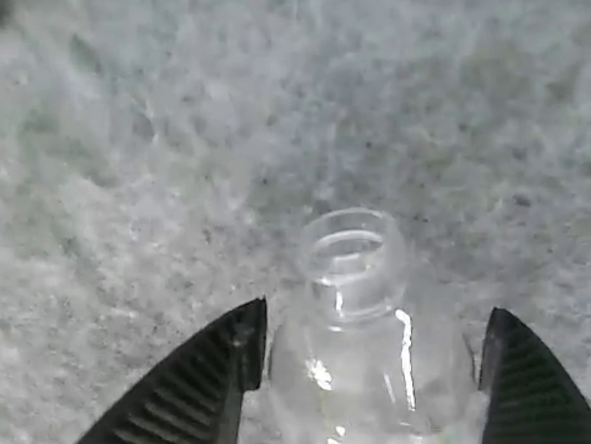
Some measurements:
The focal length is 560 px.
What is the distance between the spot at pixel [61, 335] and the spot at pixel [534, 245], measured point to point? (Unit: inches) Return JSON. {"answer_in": 4.7}
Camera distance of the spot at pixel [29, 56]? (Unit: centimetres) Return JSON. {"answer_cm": 11.6}
